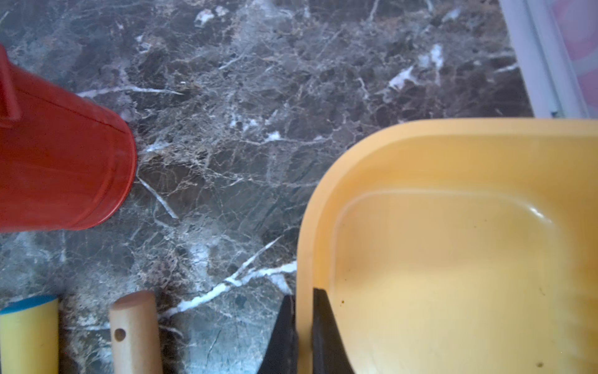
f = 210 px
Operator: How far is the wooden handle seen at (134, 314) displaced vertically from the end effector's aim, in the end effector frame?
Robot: Down: 3.0 centimetres
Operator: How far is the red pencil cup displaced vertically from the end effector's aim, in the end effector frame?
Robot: Up: 5.6 centimetres
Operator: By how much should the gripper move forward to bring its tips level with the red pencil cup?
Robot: Approx. 5.2 centimetres
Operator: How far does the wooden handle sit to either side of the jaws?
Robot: Left: 10.1 centimetres
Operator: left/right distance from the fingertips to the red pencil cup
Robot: Left: 13.4 centimetres
